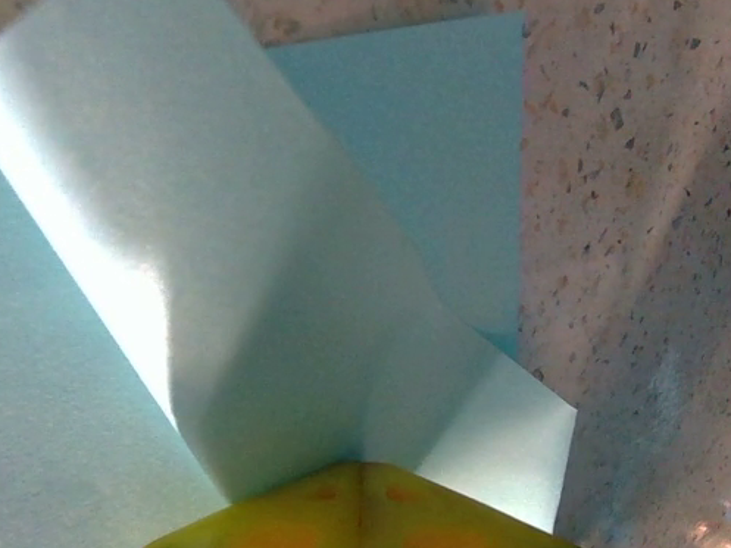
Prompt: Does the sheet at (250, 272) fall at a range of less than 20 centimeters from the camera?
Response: Yep.

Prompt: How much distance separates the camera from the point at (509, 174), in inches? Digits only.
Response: 3.8

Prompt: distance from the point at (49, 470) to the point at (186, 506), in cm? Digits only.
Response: 1.8

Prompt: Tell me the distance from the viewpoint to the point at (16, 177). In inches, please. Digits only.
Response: 2.1

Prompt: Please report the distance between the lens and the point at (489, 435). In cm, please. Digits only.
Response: 11.1

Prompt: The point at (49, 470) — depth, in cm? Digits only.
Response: 6.3

